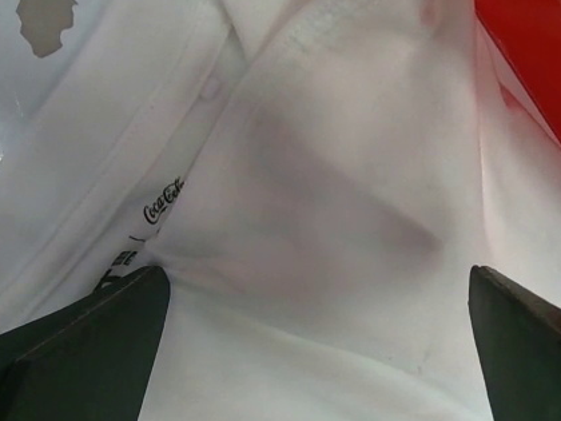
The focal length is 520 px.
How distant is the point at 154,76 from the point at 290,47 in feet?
0.120

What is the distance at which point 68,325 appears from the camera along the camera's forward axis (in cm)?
10.5

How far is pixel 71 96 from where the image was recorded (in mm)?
137

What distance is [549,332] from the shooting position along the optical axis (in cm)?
9.0

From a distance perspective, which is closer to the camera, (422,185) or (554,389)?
(554,389)

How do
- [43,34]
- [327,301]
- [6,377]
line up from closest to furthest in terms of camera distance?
[6,377]
[43,34]
[327,301]

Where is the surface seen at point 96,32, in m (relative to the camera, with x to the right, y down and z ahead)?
(-0.045, -0.044, 0.134)

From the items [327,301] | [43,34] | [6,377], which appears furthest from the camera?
[327,301]

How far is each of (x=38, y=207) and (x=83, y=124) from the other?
0.025 metres

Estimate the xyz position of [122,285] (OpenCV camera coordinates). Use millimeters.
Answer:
(-38, 18, 131)

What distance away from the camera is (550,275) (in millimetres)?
190

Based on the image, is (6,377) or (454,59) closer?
(6,377)

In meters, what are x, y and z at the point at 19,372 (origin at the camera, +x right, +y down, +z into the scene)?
(-0.040, 0.025, 0.086)

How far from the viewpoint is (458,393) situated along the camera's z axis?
0.184m

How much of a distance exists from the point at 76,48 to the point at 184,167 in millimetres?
40

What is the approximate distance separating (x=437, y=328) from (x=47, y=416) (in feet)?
0.387

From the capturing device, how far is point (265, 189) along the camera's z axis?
0.492 ft

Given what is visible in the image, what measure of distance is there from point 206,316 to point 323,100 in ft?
0.238

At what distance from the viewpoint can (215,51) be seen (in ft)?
0.456

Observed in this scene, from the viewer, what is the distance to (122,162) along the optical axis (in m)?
0.143

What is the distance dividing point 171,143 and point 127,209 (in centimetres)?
2.1

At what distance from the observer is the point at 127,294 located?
12.7 centimetres

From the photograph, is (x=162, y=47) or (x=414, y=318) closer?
(x=162, y=47)
